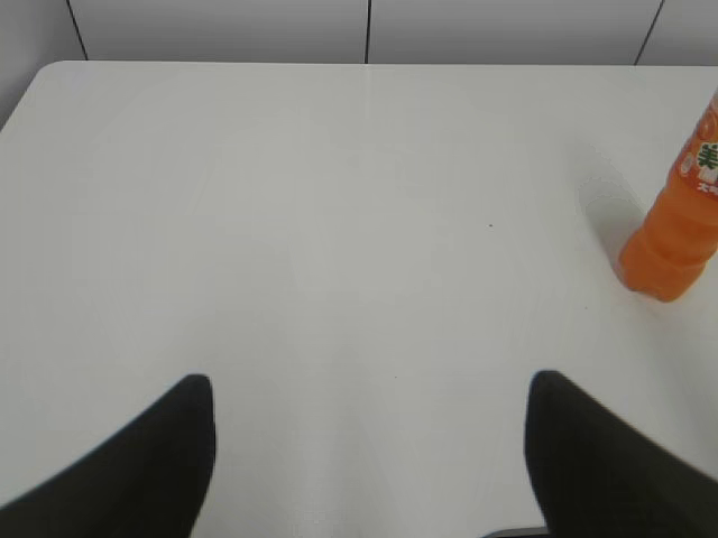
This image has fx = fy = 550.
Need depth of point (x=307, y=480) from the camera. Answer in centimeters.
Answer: Roughly 34.7 cm.
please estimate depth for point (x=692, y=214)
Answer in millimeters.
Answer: The camera is 406 mm from point (x=692, y=214).
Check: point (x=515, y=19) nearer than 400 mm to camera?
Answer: No
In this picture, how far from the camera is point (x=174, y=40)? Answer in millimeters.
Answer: Roughly 765 mm from the viewpoint.
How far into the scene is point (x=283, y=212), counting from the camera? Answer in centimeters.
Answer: The depth is 51.5 cm.
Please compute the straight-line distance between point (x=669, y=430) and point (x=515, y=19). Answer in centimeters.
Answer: Around 58.4 cm, point to point.
